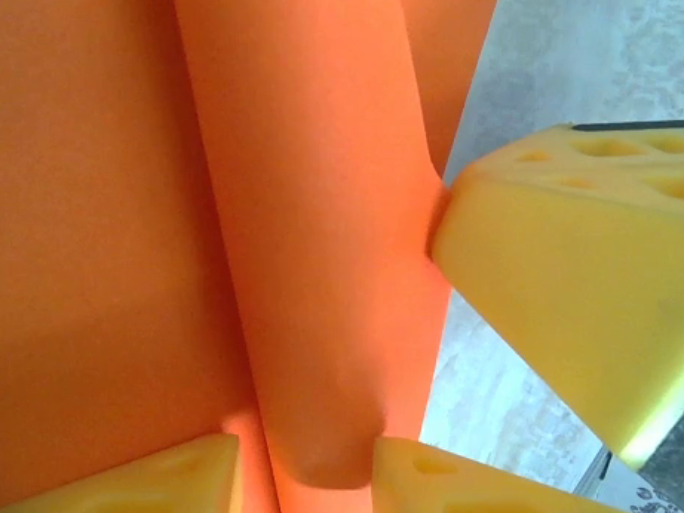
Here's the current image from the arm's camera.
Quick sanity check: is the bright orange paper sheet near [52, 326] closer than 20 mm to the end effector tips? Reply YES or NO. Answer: NO.
